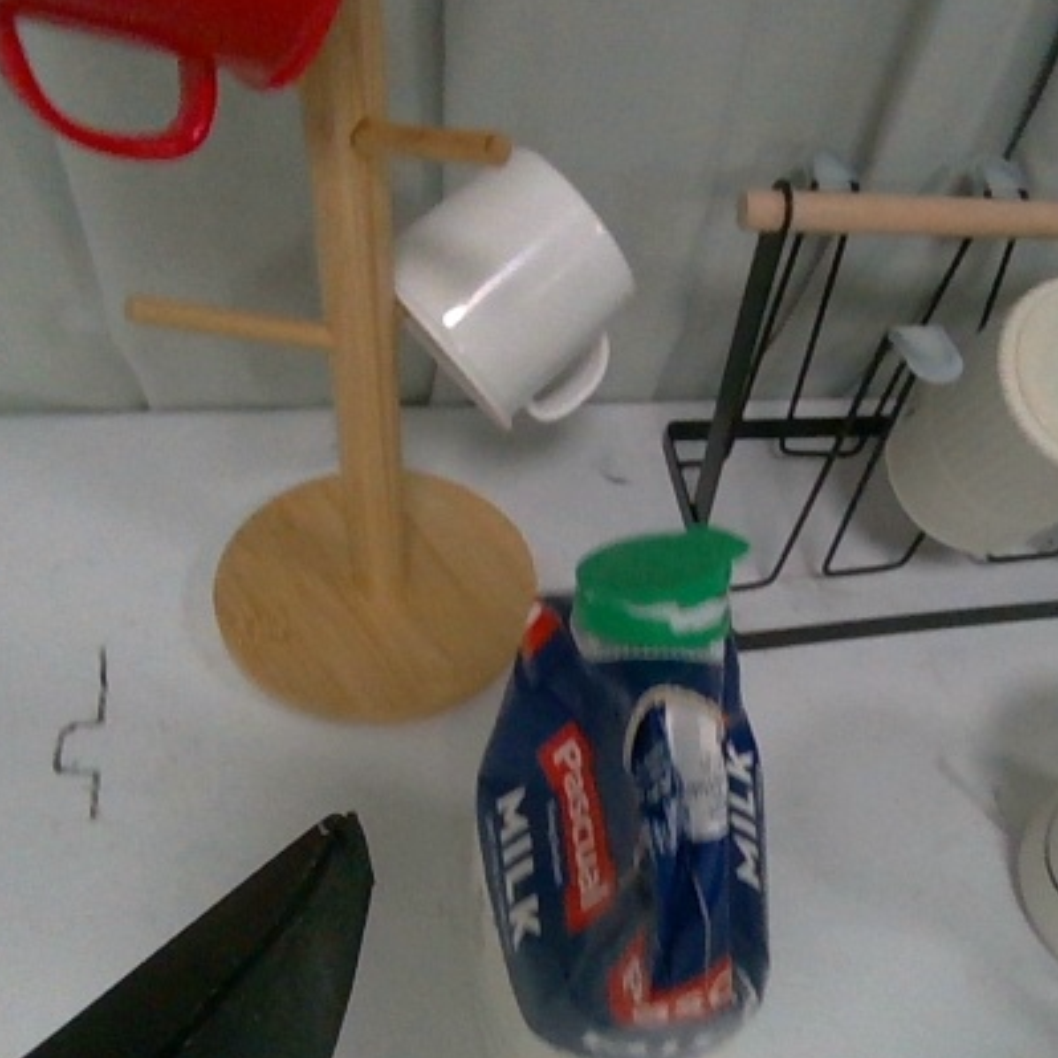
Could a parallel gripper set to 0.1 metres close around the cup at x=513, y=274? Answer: yes
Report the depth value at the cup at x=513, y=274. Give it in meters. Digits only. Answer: 0.336
